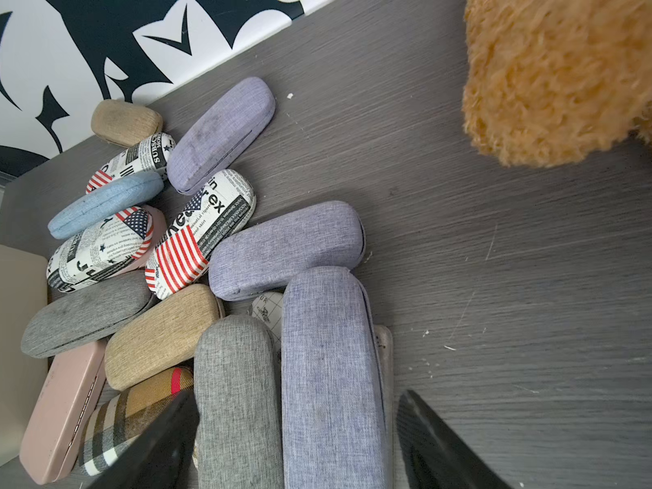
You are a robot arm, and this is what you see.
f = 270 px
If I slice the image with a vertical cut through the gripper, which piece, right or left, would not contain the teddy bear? Left.
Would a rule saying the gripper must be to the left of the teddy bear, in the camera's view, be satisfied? Yes.
